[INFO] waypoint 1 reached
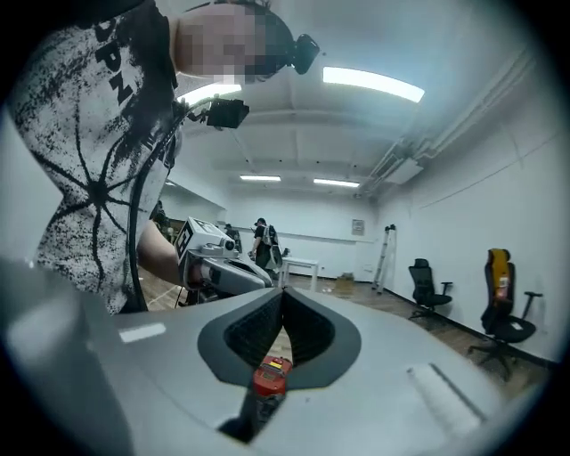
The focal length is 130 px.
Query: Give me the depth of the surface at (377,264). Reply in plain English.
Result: Estimated at 3.97 m.
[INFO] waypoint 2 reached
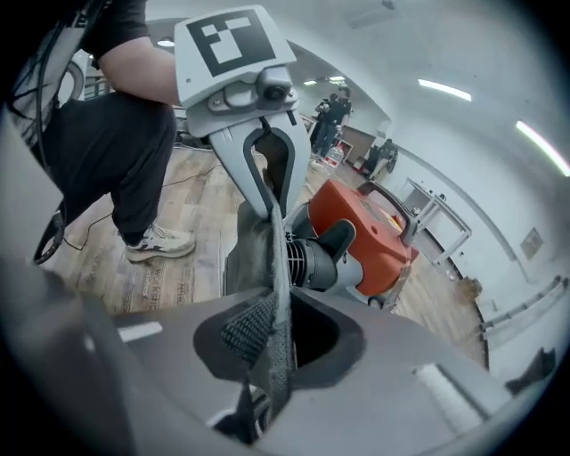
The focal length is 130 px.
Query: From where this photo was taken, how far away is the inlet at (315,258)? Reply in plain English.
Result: I'd estimate 0.14 m.
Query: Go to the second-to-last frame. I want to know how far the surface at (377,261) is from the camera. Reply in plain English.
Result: The camera is 3.99 m from the surface at (377,261).
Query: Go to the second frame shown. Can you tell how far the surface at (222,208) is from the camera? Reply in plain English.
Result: 0.69 m, roughly.
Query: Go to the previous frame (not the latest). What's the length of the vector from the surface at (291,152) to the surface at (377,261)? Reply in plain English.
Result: I'd say 4.33 m.
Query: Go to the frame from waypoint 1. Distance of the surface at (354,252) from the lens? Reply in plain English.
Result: It's 4.68 m away.
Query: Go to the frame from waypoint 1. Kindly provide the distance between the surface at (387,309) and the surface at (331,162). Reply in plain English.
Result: That's roughly 3.96 m.
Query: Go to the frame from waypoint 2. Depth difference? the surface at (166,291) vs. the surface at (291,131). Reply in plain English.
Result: It's 0.20 m deeper.
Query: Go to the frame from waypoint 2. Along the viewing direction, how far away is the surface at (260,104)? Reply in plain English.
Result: It's 0.10 m away.
